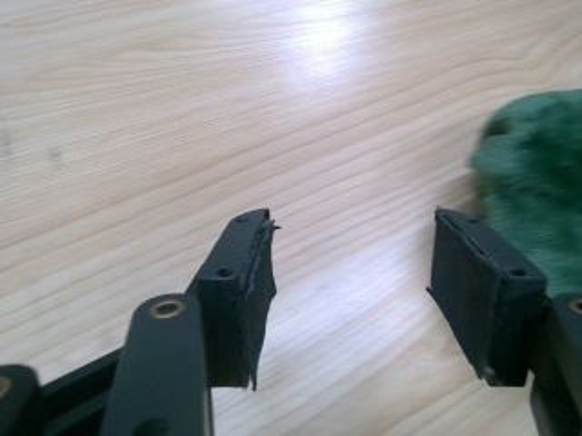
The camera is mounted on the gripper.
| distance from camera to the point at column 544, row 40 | 27.0 cm |
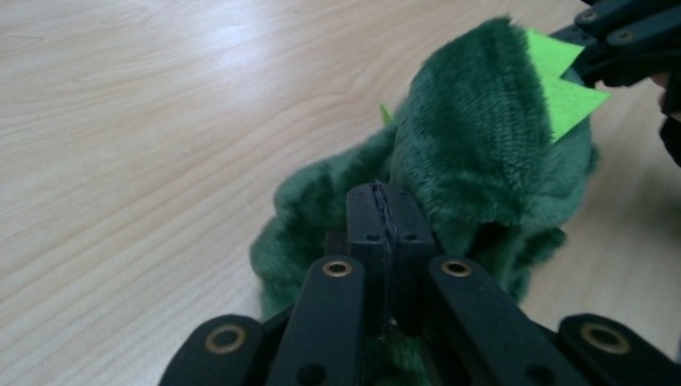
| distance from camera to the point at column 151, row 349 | 15.1 cm |
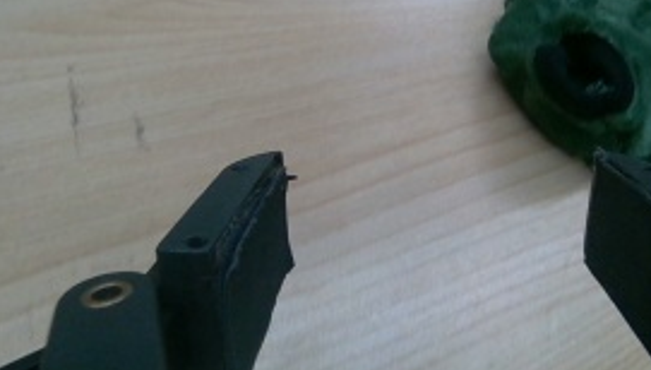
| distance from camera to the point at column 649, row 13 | 21.6 cm |
